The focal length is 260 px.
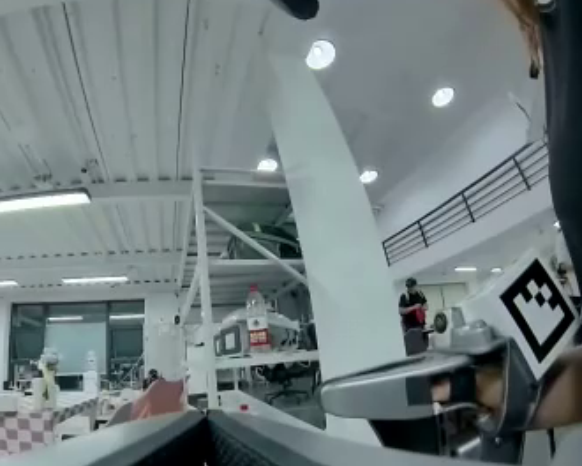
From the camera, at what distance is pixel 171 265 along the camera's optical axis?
4548 mm

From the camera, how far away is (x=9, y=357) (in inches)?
110.38

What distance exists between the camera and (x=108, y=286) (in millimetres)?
4241

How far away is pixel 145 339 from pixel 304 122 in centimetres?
471.5

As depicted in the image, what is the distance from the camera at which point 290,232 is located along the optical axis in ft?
4.699

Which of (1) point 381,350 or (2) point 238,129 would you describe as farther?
(2) point 238,129

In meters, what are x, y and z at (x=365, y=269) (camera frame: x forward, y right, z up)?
(1.073, 0.294, -0.134)

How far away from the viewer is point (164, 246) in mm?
4059

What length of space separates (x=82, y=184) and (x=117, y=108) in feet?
3.624

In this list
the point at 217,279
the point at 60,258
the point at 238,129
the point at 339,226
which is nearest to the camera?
the point at 339,226

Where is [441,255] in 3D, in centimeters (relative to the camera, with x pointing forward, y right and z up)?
(701.1, 392.9, -45.8)

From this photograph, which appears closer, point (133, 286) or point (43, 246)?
point (43, 246)

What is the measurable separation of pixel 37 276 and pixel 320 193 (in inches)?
203.09

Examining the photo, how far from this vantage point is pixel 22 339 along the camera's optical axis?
3057mm

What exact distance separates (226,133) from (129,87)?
94.5 centimetres

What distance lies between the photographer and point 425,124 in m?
6.344

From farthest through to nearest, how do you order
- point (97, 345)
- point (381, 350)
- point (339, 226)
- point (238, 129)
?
point (97, 345) > point (238, 129) > point (339, 226) > point (381, 350)

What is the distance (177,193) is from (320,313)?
2.200 metres

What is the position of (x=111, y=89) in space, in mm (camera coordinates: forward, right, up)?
(1598, -1215, 1140)

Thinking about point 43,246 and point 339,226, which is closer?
point 339,226

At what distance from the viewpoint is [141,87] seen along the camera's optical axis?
170.2 cm

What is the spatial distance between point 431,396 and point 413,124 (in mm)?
7200

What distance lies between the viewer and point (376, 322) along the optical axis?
99.5cm
